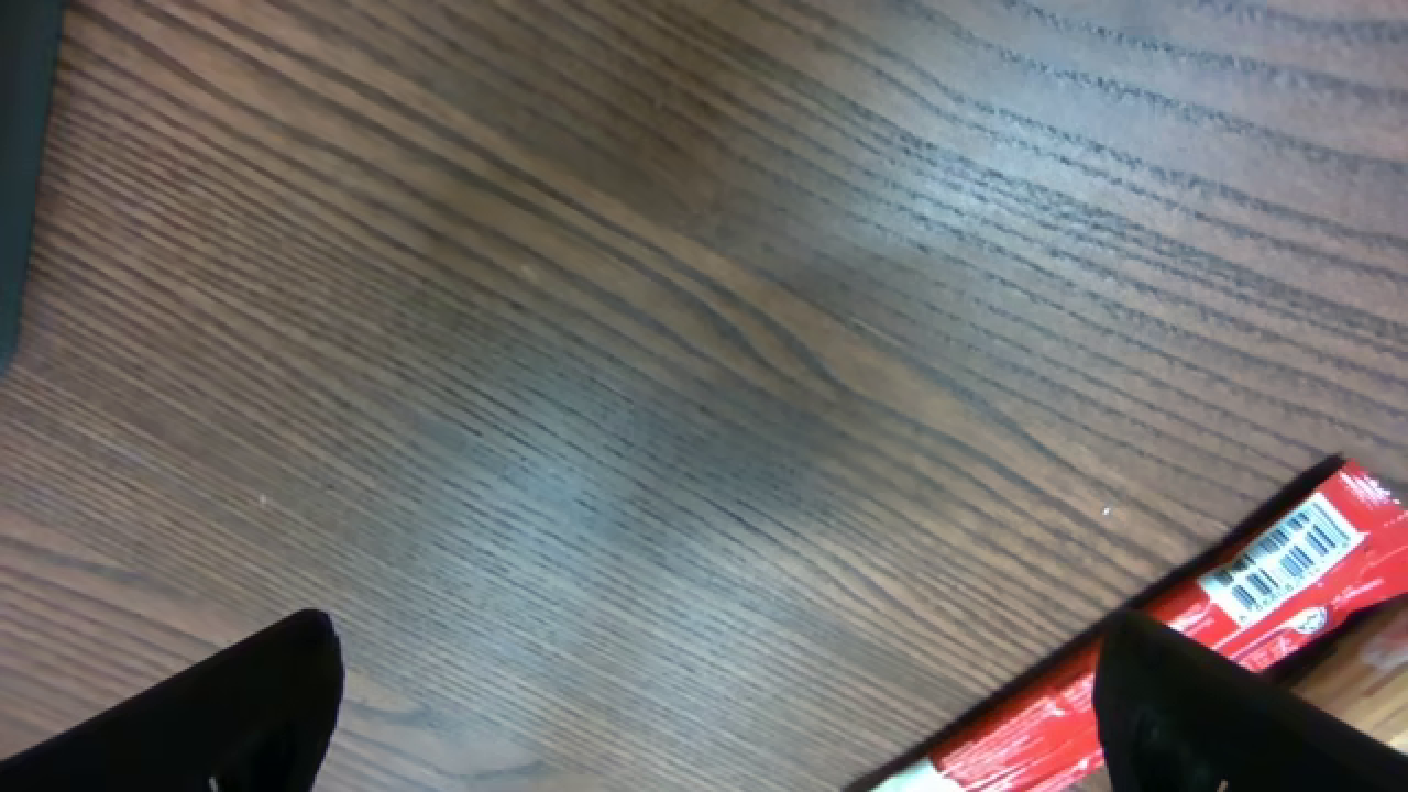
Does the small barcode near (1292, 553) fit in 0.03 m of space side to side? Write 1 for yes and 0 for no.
1
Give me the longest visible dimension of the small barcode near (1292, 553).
0.032 m
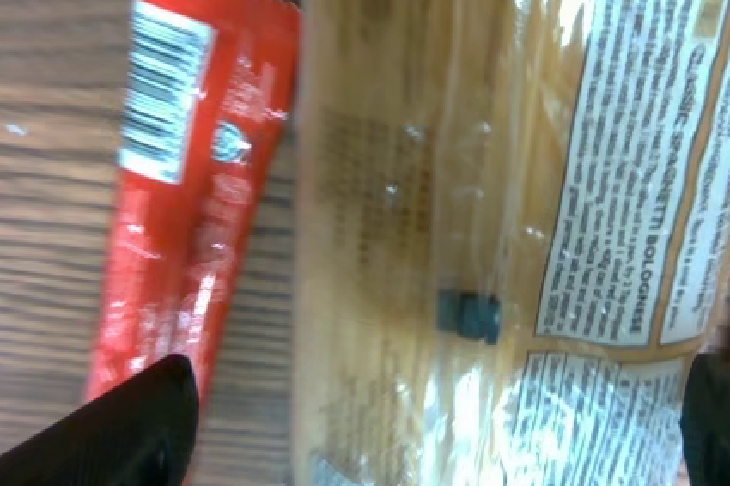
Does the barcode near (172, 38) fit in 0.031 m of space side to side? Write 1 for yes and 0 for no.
1
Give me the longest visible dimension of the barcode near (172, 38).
0.032 m
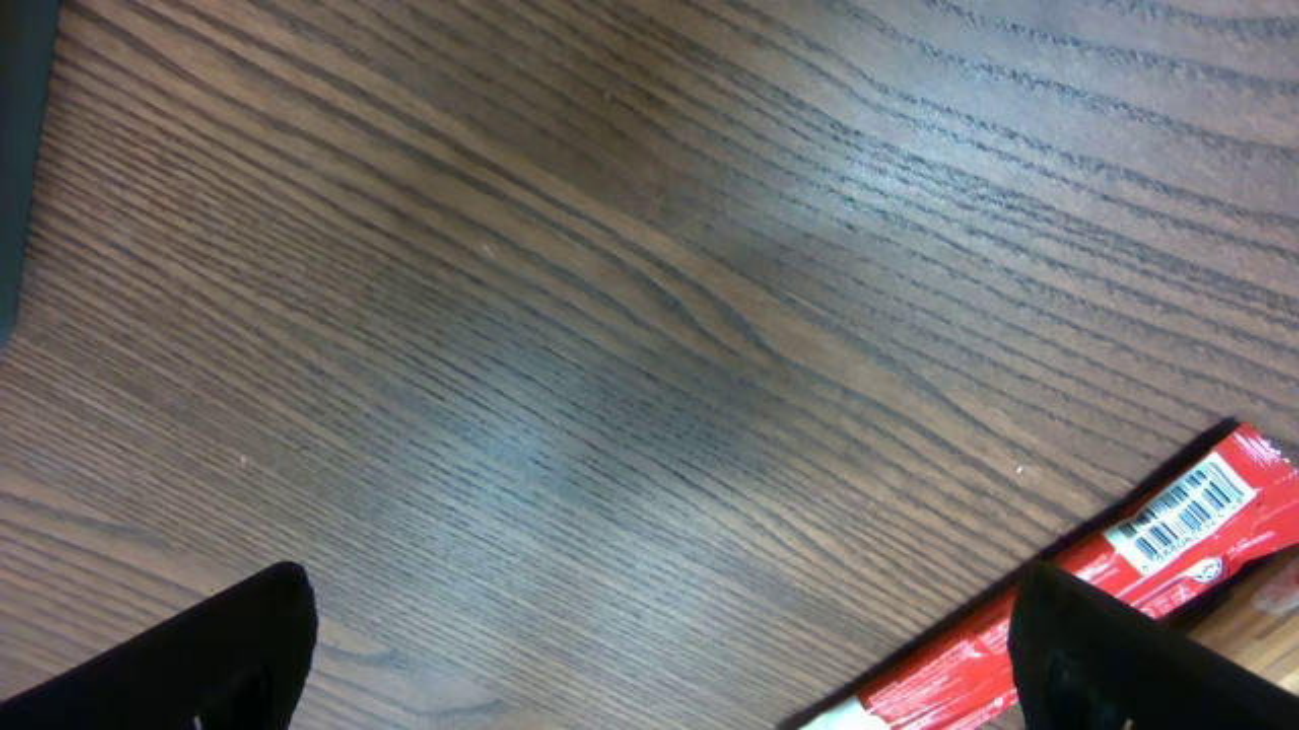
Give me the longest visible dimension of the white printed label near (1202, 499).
0.033 m
